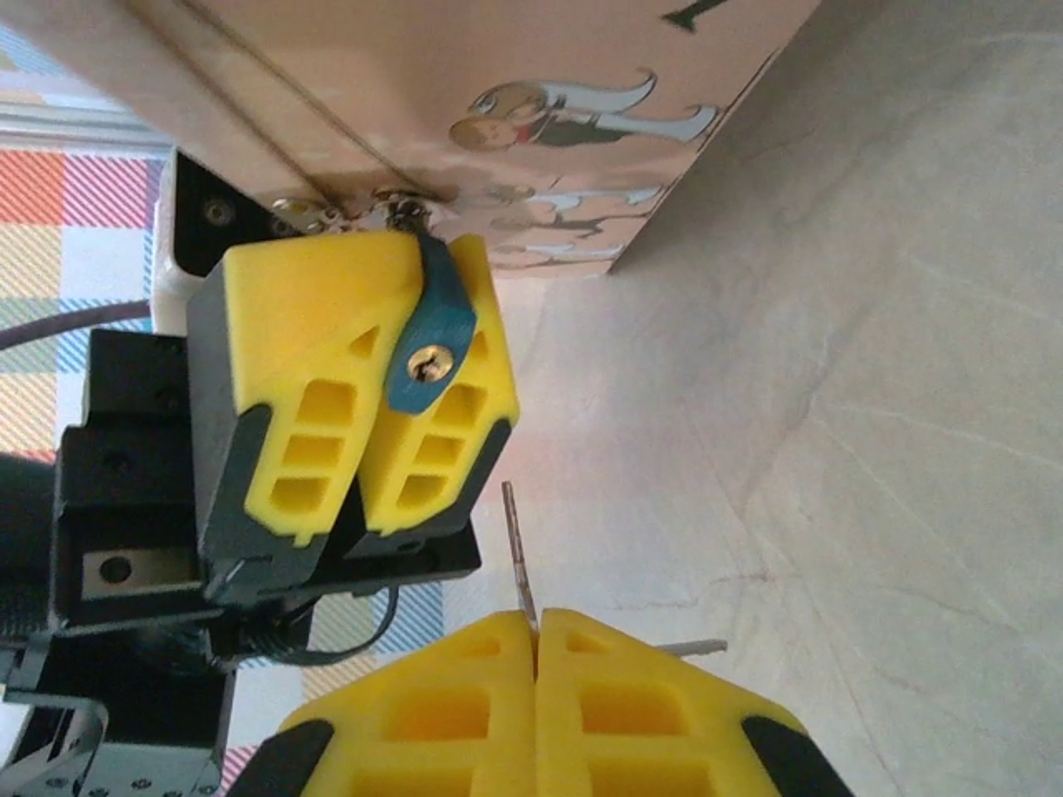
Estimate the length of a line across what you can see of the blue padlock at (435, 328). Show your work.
Real span ~ 3.0 cm
Edges: (420, 412), (450, 252)
Apparent span = sqrt((450 - 420)**2 + (412 - 252)**2) = 163 px
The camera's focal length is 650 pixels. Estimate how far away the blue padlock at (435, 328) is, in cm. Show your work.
Distance = focal length * real span / apparent span = 650 * 3.0 / 163 = 12.0 cm
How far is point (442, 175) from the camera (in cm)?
12.1
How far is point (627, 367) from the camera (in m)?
0.232
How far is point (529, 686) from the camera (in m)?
0.069
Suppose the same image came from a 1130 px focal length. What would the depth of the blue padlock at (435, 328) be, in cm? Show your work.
Distance = focal length * real span / apparent span = 1130 * 3.0 / 163 = 20.8 cm
